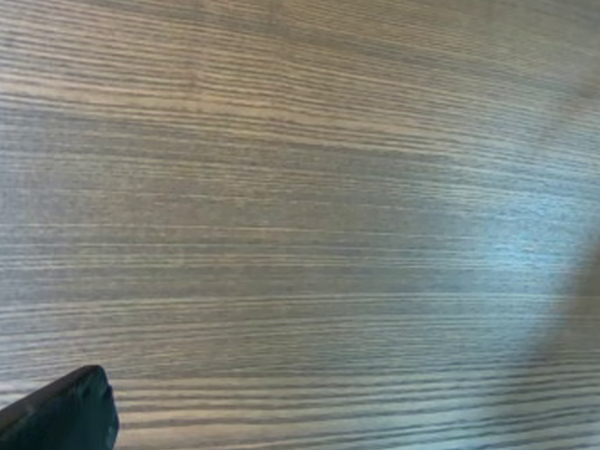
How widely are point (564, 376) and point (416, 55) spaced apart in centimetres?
22.9

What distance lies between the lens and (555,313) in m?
0.363

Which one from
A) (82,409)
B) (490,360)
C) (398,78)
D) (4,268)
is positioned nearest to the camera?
(82,409)

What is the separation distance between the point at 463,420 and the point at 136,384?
0.606 feet

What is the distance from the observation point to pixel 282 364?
1.024 ft

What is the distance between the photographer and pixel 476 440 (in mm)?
350

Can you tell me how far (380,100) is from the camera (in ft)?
1.054

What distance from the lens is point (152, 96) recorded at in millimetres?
288

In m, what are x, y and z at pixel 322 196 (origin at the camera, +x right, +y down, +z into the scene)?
(0.013, -0.016, 0.314)

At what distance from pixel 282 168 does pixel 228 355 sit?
9.6 cm

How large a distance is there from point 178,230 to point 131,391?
0.251 feet

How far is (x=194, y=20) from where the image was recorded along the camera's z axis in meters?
0.291

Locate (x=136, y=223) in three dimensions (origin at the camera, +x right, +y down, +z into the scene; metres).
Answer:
(-0.074, -0.001, 0.288)

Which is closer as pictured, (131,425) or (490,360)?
(131,425)

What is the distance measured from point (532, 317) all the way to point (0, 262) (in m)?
0.288

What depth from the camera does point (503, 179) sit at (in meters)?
0.347

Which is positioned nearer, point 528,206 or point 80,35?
point 80,35

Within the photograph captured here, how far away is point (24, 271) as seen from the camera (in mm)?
277

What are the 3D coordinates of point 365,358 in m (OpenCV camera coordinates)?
(0.037, 0.073, 0.326)

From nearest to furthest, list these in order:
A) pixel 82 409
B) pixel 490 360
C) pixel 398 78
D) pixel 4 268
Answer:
pixel 82 409 → pixel 4 268 → pixel 398 78 → pixel 490 360

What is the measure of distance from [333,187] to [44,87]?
5.53 inches

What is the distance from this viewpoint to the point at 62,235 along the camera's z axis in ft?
0.919
